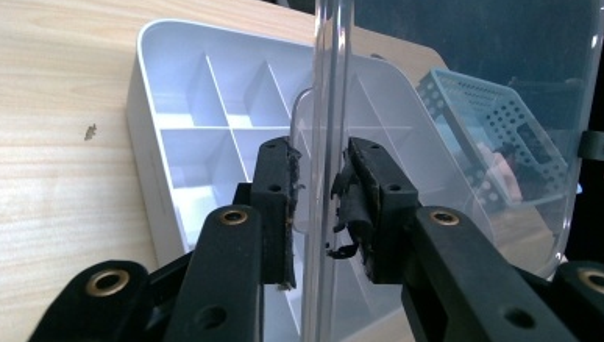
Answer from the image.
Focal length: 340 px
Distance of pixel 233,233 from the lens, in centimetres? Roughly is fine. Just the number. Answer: 7
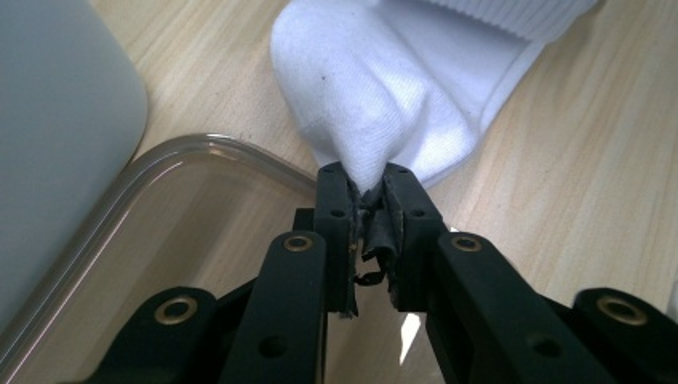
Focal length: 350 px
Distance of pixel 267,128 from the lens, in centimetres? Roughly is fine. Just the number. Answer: 13
